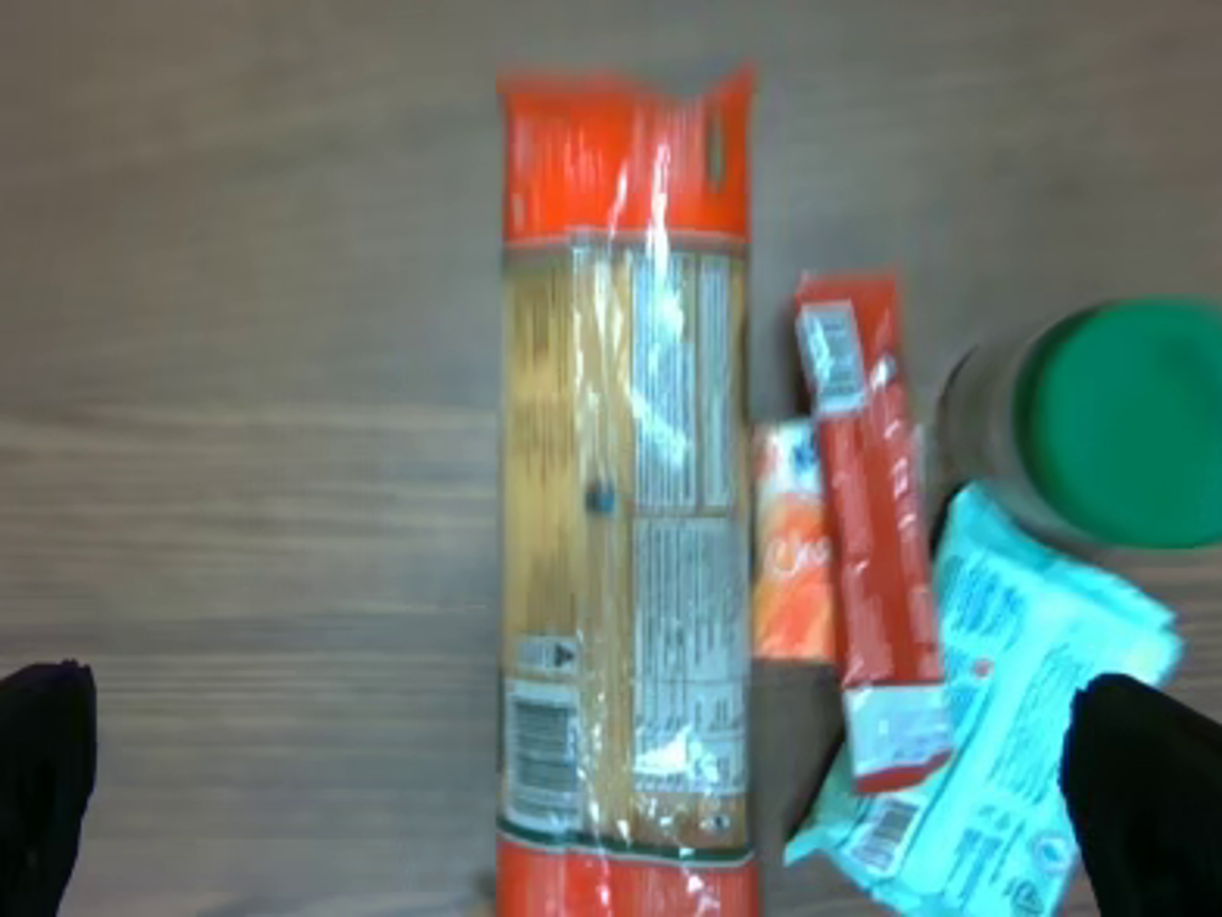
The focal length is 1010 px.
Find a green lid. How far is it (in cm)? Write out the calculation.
Position in the image: (1151, 388)
Endpoints: (1156, 300), (1156, 547)
Span in pixels = 547 - 300 = 247 px
Real span ≈ 6.3 cm
Depth = focal length · real span / span in pixels = 1010 · 6.3 / 247 = 25.8 cm
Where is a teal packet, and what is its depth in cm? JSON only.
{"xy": [958, 849], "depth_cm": 30.8}
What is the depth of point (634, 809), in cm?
29.9
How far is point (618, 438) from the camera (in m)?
0.308
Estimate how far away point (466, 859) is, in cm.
33.5
